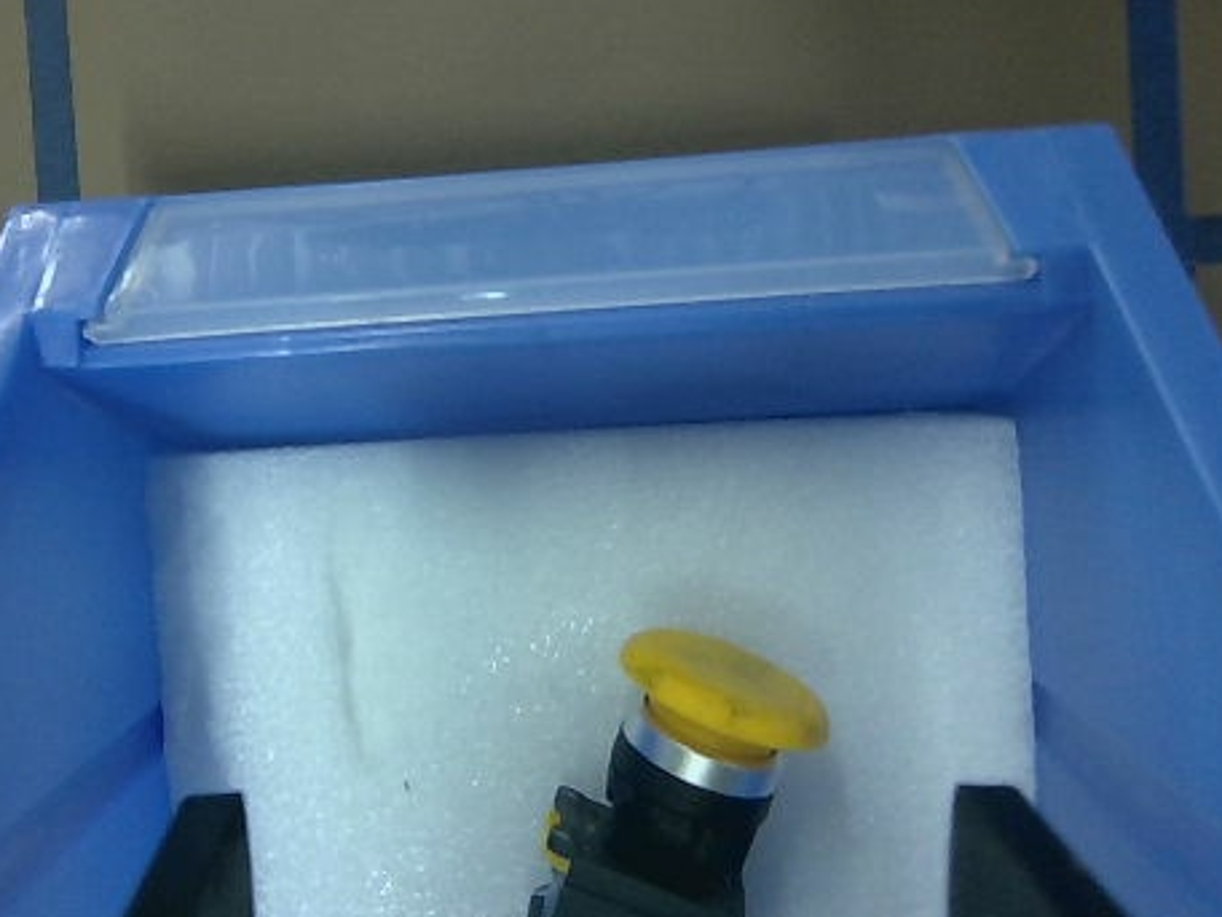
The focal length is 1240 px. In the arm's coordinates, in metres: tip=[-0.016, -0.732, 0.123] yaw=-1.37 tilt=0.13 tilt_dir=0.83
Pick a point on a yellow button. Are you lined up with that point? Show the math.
Yellow button: pixel (722, 701)
Spot straight below the gripper: (594, 668)
Gap right in the picture ≈ 0.021 m
Gap up in the picture ≈ 0.003 m
Picture right, in the arm's axes = (cos(yaw), sin(yaw)) = (cos(-1.37), sin(-1.37)) = (0.199, -0.980)
Picture up, in the arm's axes = (-sin(yaw), cos(yaw)) = (0.980, 0.199)
Move = gap right · picture right + gap up · picture up = 0.021 · (0.199, -0.980) + 0.003 · (0.980, 0.199) = (0.007, -0.020) m
Target = tip + move = (-0.016, -0.732) + (0.007, -0.020) = (-0.009, -0.752) m
Distance to move = √(0.007² + (-0.020)²) = 0.021 m
Lined up (within 0.02 m)? 0.021 ≥ 0.02, so no
